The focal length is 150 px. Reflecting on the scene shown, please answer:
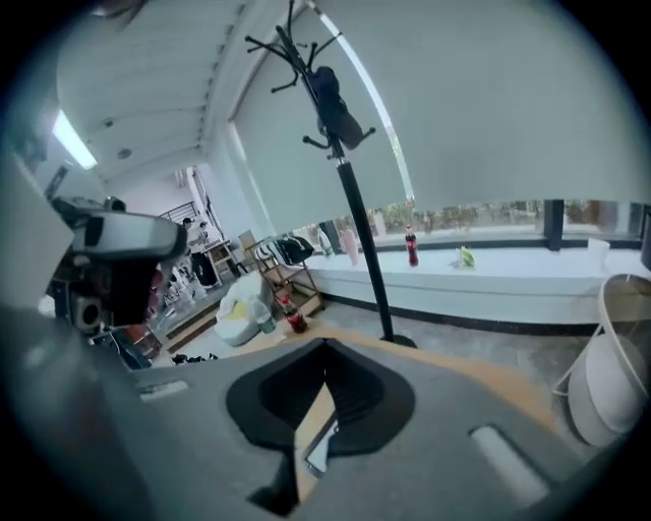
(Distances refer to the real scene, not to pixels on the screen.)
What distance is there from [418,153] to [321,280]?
1.33 metres

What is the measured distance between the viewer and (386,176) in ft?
3.08

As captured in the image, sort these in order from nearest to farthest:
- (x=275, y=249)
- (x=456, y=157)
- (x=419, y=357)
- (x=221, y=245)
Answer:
(x=419, y=357), (x=456, y=157), (x=275, y=249), (x=221, y=245)

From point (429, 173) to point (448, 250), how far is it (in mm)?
556

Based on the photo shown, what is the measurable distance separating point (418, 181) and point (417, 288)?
2.289 ft

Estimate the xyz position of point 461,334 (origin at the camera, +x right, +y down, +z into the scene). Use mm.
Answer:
(913, 507, 781)

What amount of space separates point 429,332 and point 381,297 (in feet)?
2.08

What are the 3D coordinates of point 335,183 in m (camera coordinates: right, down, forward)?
(0.073, -0.627, 1.195)

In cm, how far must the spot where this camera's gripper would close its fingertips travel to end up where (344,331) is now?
51.5

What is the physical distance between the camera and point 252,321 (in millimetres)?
1391

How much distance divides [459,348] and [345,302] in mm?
1037

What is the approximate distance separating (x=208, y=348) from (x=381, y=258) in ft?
7.10

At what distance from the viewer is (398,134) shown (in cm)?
75.4

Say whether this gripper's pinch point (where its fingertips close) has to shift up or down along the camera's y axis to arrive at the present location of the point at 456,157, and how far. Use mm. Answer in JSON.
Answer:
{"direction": "up", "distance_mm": 632}

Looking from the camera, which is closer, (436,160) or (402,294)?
(436,160)

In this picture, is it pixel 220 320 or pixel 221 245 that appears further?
pixel 221 245

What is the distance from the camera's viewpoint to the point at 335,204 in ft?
4.27

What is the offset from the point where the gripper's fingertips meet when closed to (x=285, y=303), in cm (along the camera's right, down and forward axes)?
(-16.1, 12.8, 49.7)

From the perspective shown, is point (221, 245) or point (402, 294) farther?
point (221, 245)

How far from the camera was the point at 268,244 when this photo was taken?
125.6cm

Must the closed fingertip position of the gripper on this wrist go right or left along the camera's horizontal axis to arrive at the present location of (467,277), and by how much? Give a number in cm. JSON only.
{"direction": "right", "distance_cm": 79.9}

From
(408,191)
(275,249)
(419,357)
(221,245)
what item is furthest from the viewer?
(221,245)

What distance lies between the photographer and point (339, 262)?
1487 millimetres

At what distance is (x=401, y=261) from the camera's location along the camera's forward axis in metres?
1.08

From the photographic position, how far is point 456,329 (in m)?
0.83

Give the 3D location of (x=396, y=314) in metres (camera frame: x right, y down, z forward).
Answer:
(0.575, 0.457, 1.163)

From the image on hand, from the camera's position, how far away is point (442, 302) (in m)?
0.85
